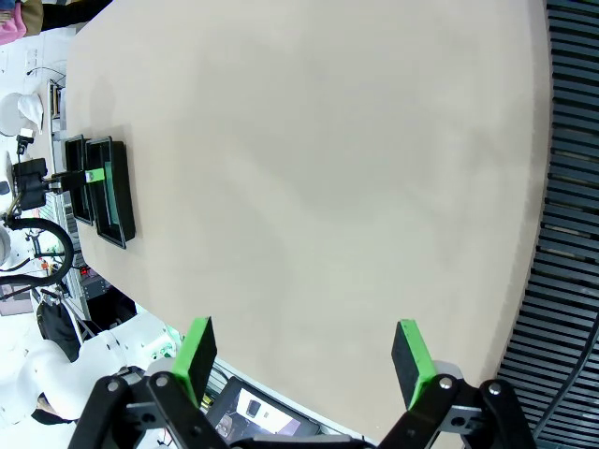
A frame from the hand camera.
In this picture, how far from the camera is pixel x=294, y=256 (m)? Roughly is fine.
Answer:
0.33
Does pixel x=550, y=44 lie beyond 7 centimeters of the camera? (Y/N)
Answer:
Y.
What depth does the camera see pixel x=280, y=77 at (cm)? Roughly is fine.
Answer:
29
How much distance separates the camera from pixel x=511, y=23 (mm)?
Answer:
163
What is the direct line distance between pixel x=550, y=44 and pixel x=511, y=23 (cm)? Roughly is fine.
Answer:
4
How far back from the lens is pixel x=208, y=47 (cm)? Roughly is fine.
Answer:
33
